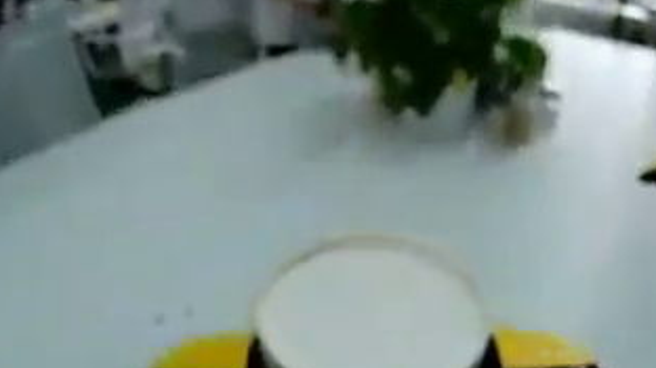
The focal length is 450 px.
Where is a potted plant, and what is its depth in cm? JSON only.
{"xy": [434, 45], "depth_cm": 67.4}
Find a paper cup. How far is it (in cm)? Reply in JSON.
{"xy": [373, 329], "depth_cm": 8.7}
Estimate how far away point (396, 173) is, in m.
0.694
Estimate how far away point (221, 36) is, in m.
2.194
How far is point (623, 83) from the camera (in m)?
1.145
